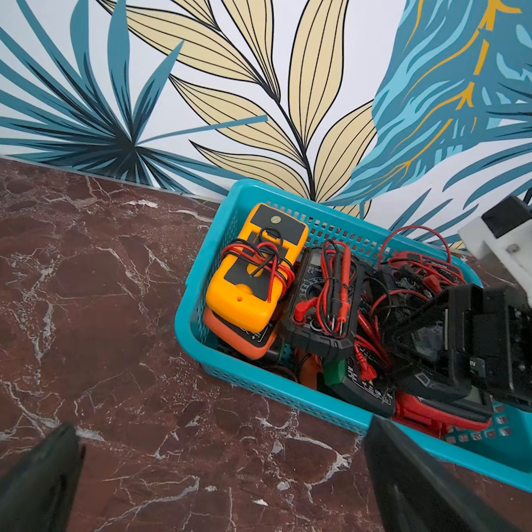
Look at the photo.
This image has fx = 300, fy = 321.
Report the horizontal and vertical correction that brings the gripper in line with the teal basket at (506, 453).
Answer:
268 millimetres to the right, 188 millimetres down
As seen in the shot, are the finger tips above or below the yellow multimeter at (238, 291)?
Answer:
below
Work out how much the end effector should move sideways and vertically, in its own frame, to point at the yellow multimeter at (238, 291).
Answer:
13 millimetres to the right, 55 millimetres down
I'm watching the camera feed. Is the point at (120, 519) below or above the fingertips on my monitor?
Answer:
below
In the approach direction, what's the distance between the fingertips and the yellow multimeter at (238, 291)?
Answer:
170 millimetres
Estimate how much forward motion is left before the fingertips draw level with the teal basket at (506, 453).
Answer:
113 millimetres
